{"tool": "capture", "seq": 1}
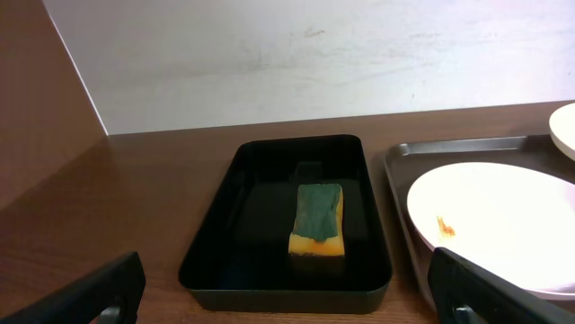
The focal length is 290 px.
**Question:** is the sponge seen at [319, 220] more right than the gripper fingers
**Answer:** yes

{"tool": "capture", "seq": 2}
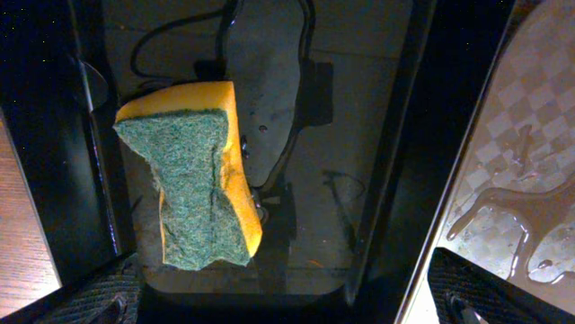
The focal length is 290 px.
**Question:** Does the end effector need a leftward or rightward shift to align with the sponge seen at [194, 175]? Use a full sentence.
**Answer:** With the gripper as reference, the sponge seen at [194, 175] sits to the left.

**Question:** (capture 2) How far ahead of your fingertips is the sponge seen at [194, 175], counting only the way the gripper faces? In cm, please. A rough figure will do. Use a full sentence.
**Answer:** The approach depth from the fingertips to the sponge seen at [194, 175] is about 5 cm.

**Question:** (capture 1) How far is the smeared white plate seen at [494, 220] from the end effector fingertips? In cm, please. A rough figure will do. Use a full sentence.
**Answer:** Measured at the fingertips, my distance to the smeared white plate seen at [494, 220] is 31 cm.

